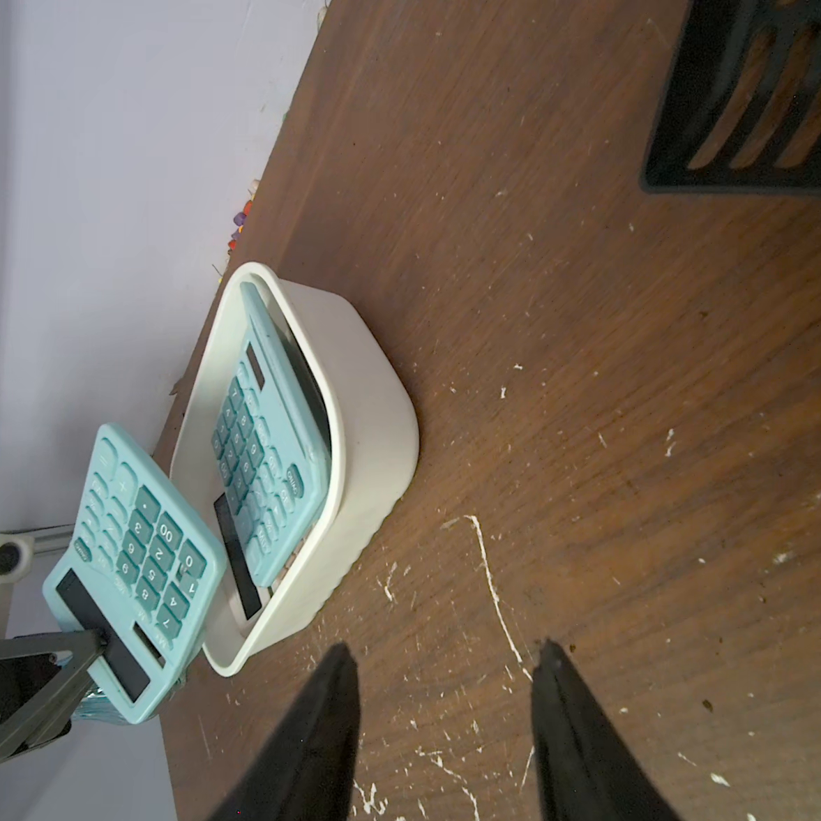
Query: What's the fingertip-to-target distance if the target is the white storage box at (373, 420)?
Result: 14.9 cm
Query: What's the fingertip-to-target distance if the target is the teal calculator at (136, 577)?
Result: 25.3 cm
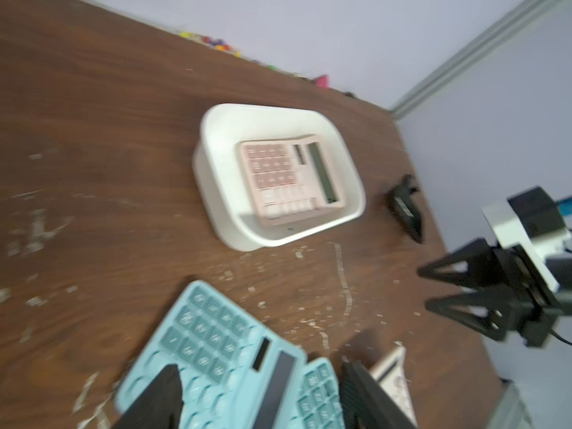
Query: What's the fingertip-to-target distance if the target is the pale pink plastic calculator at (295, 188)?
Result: 30.2 cm
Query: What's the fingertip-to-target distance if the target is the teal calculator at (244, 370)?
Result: 17.7 cm
